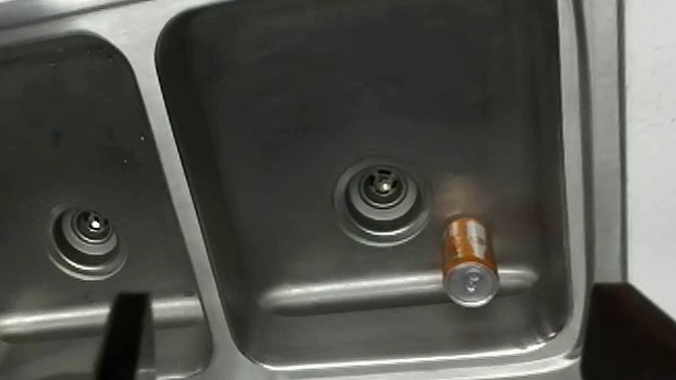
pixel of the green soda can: Green soda can not found.
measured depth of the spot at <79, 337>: 99.0 centimeters.
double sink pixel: <173, 138>
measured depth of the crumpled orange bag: Crumpled orange bag not found.
